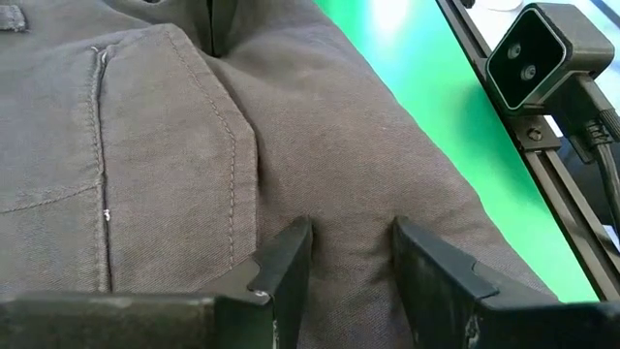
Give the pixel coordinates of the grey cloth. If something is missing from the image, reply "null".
column 351, row 228

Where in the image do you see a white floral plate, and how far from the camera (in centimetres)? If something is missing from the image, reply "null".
null

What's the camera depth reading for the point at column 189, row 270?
10.2 centimeters.

